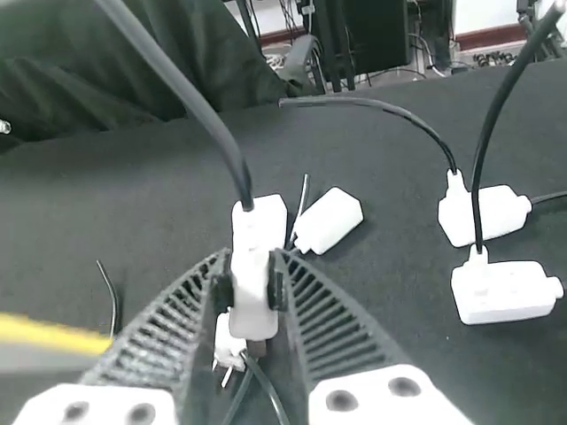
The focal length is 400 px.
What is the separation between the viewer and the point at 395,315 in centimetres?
25.5

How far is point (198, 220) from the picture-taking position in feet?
1.203

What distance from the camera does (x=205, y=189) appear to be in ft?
1.288

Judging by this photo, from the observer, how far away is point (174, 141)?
18.32 inches

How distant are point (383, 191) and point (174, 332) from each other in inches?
10.22

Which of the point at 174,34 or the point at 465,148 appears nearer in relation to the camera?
the point at 465,148

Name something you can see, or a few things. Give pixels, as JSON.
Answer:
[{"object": "white plug", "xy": [257, 221]}]

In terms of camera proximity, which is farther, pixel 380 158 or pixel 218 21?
pixel 218 21

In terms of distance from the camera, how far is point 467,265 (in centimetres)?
24.3

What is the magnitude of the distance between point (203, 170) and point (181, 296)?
1.049 ft

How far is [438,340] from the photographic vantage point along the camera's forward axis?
238mm

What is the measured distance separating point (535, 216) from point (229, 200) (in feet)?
0.790

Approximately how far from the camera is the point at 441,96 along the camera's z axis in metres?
0.377

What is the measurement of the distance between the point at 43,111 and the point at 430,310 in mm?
494

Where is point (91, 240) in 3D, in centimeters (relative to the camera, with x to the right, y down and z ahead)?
(-18.2, 3.3, 39.4)

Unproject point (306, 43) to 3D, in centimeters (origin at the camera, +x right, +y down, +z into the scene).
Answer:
(4.2, -24.8, 61.6)

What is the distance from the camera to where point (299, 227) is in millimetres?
301

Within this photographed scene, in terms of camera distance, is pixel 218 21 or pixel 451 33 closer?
pixel 218 21
